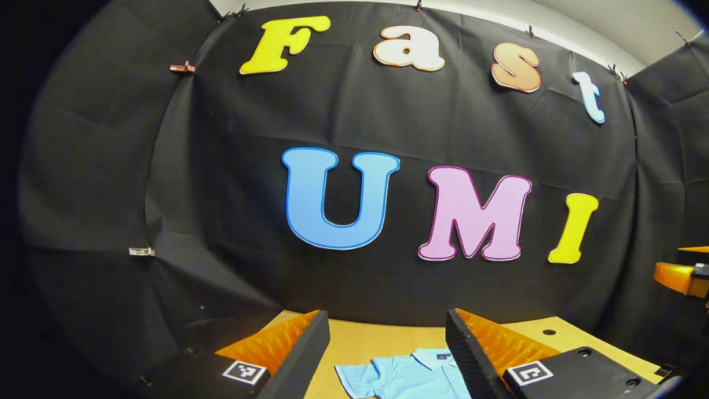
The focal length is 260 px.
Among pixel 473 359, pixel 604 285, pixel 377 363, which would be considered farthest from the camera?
pixel 604 285

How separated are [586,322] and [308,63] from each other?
1670 mm

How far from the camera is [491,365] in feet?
0.23

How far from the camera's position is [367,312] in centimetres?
80.0

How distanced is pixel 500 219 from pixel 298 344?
75.4 cm

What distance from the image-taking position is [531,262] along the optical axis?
2.276 ft

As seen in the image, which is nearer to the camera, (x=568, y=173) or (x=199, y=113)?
(x=568, y=173)

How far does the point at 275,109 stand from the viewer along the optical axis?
730mm

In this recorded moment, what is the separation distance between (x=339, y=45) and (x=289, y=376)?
3.053 feet

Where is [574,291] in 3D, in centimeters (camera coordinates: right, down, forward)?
(87.5, 43.8, 67.7)

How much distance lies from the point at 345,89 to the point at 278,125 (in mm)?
238

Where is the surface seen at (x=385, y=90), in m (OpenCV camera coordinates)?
(0.082, -0.379, 0.713)

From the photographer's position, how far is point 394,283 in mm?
747

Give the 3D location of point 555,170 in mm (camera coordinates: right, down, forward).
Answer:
(670, -114, 657)

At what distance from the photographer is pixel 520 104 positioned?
2.197 feet

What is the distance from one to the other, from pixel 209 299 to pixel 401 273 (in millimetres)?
674

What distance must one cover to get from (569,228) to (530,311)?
0.40 m

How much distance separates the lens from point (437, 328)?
0.77 meters

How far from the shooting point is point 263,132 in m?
0.73

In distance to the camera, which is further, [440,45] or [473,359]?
[440,45]

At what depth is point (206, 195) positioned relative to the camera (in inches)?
29.38

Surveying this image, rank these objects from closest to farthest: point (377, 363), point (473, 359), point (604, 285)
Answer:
point (473, 359)
point (377, 363)
point (604, 285)

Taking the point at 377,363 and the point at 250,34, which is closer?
the point at 377,363
